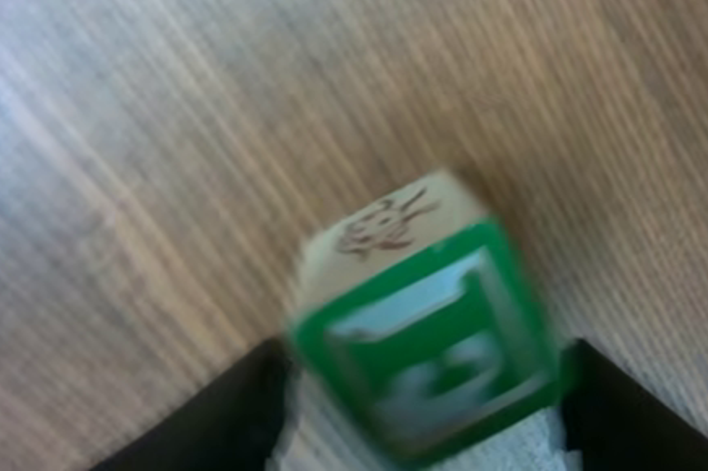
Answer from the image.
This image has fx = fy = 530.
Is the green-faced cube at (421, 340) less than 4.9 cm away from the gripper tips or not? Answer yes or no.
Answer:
Yes
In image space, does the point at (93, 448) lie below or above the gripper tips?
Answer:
Below
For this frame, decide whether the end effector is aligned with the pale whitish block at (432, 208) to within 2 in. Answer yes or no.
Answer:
Yes
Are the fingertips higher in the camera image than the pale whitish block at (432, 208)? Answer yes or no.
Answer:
No
